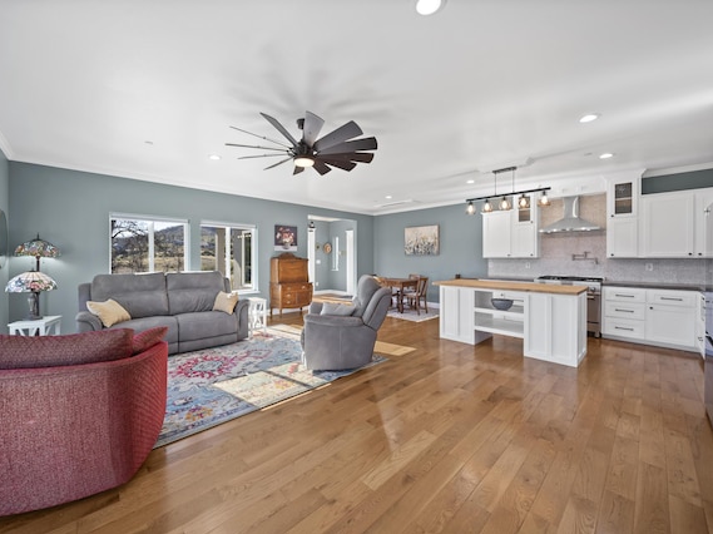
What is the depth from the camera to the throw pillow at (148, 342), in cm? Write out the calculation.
Edge pixels: (132, 345), (167, 332)
Physical span across the view ≈ 23.2 cm
Apparent span = √((167 - 132)² + (345 - 332)²) = 37 px
Focal length ≈ 330 px
Distance = focal length · physical span / apparent span = 330 · 23.2 / 37 = 206.9 cm
